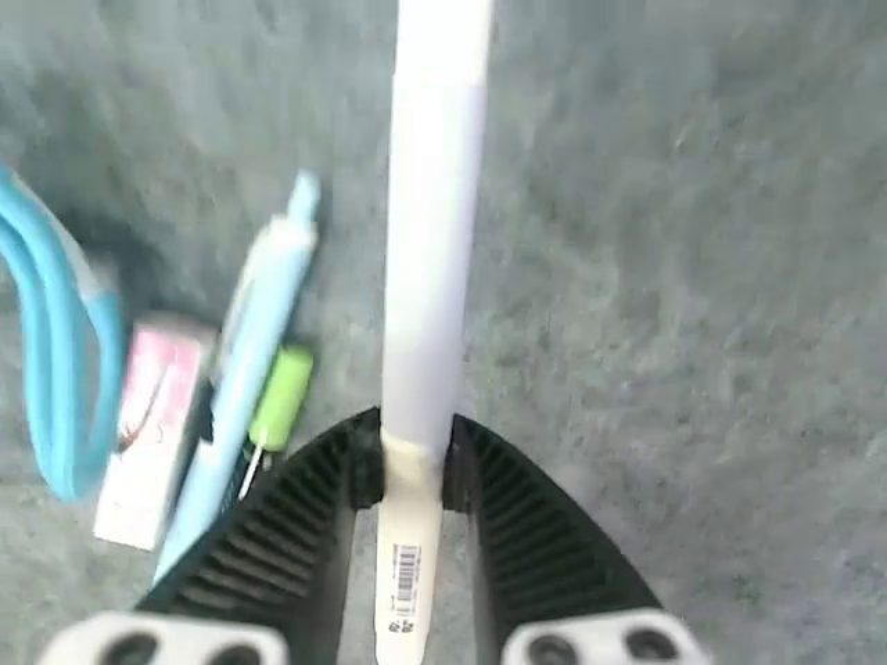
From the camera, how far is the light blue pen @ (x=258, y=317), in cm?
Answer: Around 15.4 centimetres.
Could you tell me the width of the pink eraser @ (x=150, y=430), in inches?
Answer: Roughly 0.6 inches.
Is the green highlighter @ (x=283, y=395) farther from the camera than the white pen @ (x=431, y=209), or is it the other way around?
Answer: The farther one is the green highlighter.
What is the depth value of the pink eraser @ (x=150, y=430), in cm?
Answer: Estimated at 15.4 centimetres.
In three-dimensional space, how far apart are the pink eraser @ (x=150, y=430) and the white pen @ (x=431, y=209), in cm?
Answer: Just about 10.1 centimetres.
